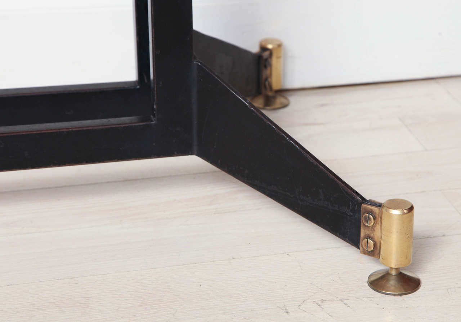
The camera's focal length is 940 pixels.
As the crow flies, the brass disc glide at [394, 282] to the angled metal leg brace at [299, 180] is 11.0 centimeters.
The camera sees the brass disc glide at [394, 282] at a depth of 73.8 centimeters.
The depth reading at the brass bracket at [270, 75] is 107.5 centimeters.
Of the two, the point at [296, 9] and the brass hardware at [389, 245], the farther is the point at [296, 9].
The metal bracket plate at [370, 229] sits 73.4 centimeters from the camera.
